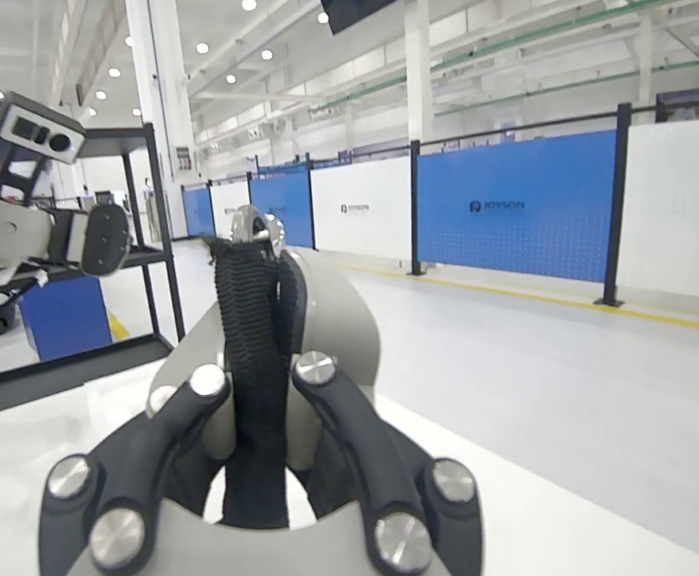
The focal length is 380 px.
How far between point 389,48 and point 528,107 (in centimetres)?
175.9

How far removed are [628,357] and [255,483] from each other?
2284 mm

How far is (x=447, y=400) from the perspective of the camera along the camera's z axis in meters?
1.661

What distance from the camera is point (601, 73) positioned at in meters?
4.151

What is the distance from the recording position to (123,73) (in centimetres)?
456.0

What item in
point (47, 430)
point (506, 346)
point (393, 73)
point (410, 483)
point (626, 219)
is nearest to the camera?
point (410, 483)

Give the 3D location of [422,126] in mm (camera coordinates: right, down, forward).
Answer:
(565, -1297, 3193)

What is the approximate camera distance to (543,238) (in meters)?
2.792

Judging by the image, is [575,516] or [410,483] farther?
[575,516]

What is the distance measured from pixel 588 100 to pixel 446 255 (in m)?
2.496

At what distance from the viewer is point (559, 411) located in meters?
1.573

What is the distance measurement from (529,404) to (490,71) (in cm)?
409.8

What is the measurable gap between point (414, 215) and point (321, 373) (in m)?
3.401

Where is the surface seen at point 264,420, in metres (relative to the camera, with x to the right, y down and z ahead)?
(-0.022, 0.034, 0.095)

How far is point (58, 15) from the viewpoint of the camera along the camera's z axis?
4078 mm

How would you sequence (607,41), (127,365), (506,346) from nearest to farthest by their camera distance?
(127,365) < (506,346) < (607,41)

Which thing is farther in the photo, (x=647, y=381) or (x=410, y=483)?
(x=647, y=381)

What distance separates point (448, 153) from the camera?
3079 mm

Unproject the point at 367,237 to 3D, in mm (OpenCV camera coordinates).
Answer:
(136, -474, 3772)

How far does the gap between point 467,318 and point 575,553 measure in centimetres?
224.4

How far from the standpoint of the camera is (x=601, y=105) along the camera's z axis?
13.559 feet

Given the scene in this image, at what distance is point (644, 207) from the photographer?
238.9cm

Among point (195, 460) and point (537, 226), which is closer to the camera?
point (195, 460)
